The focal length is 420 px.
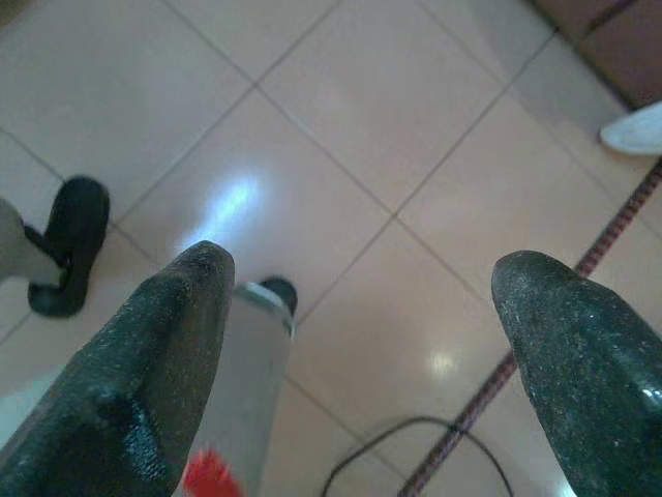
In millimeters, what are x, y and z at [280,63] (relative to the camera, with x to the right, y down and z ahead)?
(-80, -280, 652)

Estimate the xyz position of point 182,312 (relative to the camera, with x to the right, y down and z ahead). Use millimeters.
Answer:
(-24, 11, 68)

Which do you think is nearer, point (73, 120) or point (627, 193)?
point (73, 120)

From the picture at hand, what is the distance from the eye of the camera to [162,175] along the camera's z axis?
62.6cm

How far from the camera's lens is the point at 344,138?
26.14 inches

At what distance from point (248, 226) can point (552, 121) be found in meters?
0.55

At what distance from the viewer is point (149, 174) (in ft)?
2.04

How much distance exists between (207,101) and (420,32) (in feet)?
1.20

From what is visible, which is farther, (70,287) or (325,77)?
(325,77)

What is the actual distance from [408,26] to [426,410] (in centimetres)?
62.8

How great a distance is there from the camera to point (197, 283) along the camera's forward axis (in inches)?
3.02

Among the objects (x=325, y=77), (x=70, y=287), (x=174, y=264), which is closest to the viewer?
(x=174, y=264)

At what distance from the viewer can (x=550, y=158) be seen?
2.349ft

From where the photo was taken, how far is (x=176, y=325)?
66 mm

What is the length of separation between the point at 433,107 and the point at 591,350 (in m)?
0.68

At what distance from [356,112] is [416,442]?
0.54 m

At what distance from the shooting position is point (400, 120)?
67.9 centimetres

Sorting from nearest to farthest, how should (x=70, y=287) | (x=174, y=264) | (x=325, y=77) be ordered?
(x=174, y=264)
(x=70, y=287)
(x=325, y=77)

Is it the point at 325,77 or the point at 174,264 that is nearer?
the point at 174,264

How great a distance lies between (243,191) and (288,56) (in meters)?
0.22

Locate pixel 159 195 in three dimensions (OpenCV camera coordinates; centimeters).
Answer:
(-25.8, -7.1, 62.4)

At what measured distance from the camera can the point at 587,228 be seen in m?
0.72

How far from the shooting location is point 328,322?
65.7 centimetres
